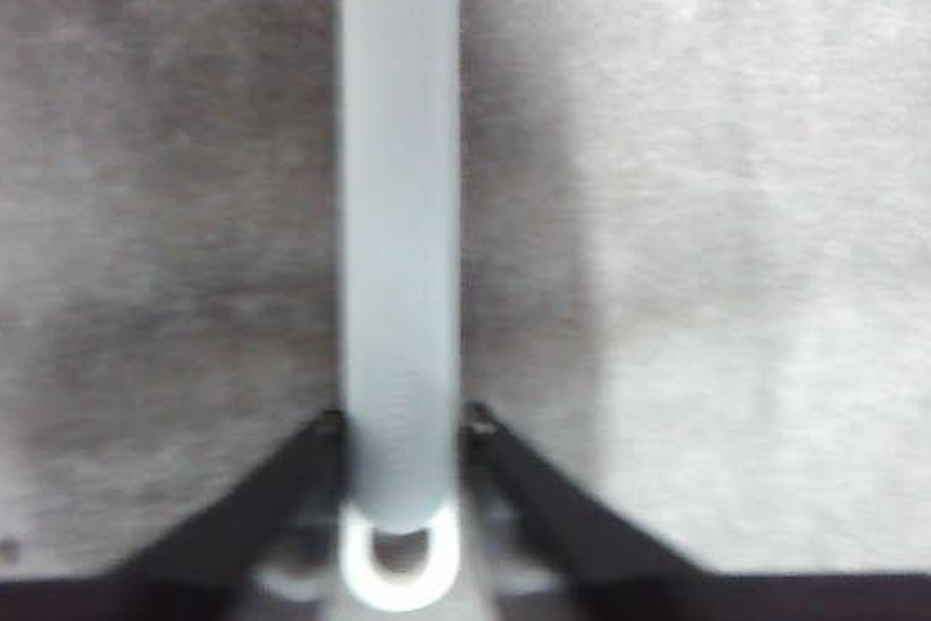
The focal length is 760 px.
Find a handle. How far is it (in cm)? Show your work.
Location: (399, 206)
Edge pixels: (339, 241), (458, 241)
Size in pixels = 458 - 339 = 119 px
True size ≈ 1.9 cm
Depth = focal length × true size / size in pixels = 760 × 1.9 / 119 = 12.1 cm
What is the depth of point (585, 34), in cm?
15.1
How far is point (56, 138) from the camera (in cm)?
12.6
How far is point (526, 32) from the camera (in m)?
0.148
